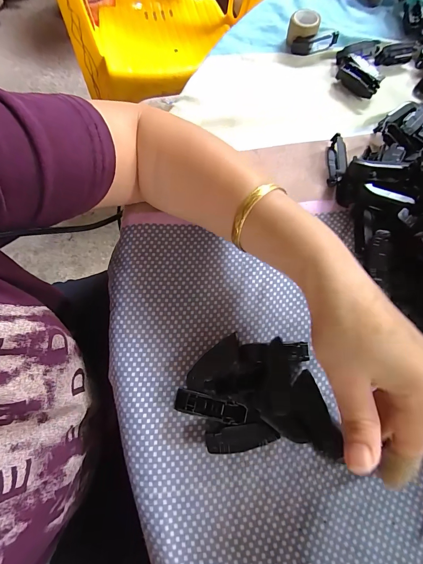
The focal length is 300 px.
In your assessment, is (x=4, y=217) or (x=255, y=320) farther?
(x=255, y=320)

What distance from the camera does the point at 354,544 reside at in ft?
0.727

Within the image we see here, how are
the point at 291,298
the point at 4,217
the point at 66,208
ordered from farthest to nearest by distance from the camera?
the point at 291,298 → the point at 66,208 → the point at 4,217

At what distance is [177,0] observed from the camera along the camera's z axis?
106.6cm

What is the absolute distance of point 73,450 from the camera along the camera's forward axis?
0.258 meters

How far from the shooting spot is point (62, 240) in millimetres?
1125

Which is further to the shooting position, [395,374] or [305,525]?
[305,525]

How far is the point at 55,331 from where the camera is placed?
9.65 inches

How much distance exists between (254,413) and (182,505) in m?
0.085

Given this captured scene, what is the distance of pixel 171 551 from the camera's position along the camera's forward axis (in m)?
0.214

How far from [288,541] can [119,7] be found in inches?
56.54

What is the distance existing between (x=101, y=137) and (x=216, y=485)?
0.883 feet

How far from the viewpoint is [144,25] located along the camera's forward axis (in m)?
1.056

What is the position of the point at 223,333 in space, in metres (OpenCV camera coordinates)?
(0.011, 0.045, 0.263)

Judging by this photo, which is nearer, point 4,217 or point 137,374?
point 4,217

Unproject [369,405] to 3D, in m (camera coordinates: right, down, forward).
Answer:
(0.087, 0.068, 0.166)

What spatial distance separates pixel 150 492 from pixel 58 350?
5.08 inches

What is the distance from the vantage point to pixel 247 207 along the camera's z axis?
203mm

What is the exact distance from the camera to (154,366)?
0.827ft

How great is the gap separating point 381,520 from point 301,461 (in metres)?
0.070

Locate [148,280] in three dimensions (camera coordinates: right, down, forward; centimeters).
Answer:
(-5.6, -0.1, 27.2)

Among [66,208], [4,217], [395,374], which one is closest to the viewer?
[395,374]

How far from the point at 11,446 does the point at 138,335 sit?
11.4cm
